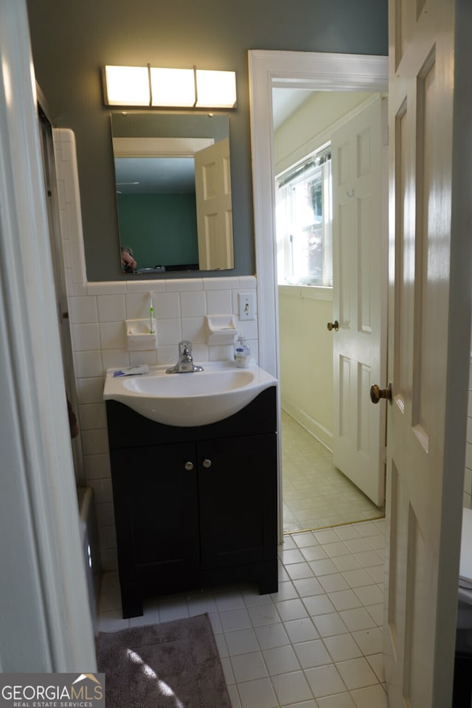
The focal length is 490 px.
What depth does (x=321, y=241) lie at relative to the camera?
12.3 feet

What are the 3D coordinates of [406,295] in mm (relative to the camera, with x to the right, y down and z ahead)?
(406, -139, 1161)

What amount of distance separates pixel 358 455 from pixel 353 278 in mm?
1027

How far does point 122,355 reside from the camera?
2.17m

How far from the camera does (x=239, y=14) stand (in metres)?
2.06

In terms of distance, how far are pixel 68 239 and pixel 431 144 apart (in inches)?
61.3

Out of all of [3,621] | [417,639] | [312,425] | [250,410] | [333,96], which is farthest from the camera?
[312,425]

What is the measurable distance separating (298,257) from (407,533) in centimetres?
337

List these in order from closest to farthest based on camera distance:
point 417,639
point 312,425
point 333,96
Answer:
point 417,639 → point 333,96 → point 312,425

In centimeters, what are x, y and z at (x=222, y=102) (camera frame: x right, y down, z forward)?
(-6, -107, 208)

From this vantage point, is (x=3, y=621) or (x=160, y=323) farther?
(x=160, y=323)

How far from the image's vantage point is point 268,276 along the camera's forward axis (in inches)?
88.2

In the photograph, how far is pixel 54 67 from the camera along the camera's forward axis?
1938 mm

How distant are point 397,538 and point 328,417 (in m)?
2.25

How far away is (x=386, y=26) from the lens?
7.25 ft

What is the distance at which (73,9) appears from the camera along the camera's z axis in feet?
6.29

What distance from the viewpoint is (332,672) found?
1.63m

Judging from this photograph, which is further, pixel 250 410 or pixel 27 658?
pixel 250 410

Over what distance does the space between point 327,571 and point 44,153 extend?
209 centimetres

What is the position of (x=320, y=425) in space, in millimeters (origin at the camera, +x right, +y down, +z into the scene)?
(646, 544, 3738)

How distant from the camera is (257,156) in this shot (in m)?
2.15

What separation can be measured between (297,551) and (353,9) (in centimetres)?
247
